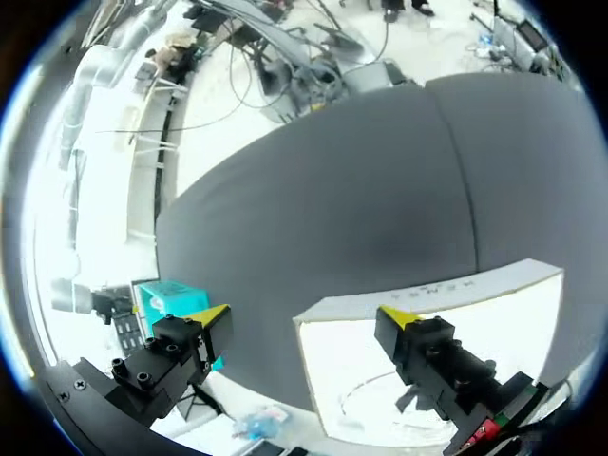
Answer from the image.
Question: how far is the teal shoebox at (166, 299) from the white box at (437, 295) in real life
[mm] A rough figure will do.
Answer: 615

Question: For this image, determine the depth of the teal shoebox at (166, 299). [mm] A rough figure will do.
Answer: 446

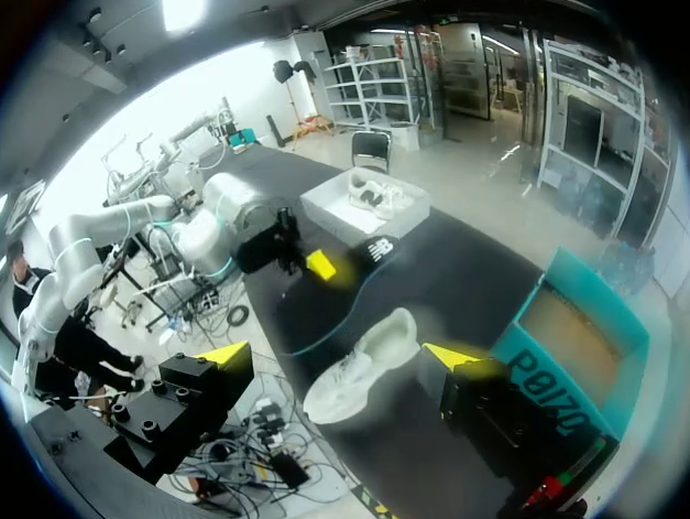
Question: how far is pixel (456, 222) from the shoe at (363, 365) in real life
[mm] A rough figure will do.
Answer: 591

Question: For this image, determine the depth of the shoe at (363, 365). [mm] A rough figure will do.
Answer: 350

